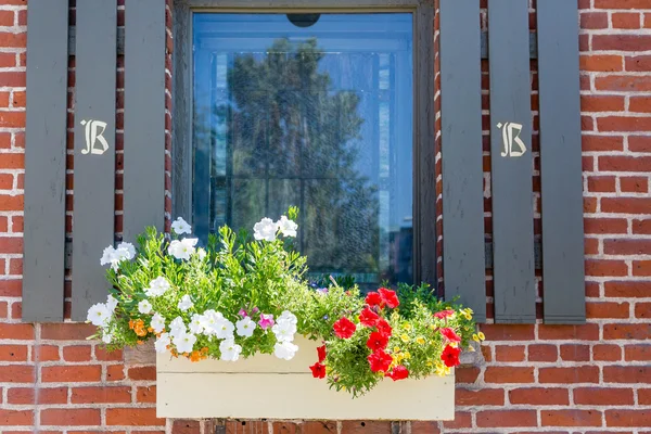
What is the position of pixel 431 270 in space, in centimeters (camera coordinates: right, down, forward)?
(43, 22, 306)

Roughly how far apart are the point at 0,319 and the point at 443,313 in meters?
1.65

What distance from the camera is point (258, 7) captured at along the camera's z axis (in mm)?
3172

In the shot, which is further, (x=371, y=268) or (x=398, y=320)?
(x=371, y=268)

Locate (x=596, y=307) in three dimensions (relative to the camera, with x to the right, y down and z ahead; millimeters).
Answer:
(1023, 342, 2881)

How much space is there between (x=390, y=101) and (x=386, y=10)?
38 cm

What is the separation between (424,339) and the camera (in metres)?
2.54

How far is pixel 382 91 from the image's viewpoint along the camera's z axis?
10.5ft

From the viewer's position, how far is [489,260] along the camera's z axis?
2.87m

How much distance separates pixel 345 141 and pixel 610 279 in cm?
117

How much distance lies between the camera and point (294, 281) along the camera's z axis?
8.73ft

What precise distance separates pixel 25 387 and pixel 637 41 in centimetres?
269

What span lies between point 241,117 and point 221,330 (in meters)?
1.06

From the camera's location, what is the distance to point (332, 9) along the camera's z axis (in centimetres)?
318

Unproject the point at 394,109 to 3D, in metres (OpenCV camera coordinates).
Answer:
(0.29, -0.45, 3.19)

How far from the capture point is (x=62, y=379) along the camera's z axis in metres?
2.88

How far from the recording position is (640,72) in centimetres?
295

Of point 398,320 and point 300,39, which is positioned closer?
point 398,320

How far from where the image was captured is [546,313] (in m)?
2.83

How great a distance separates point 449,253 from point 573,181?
1.76 ft
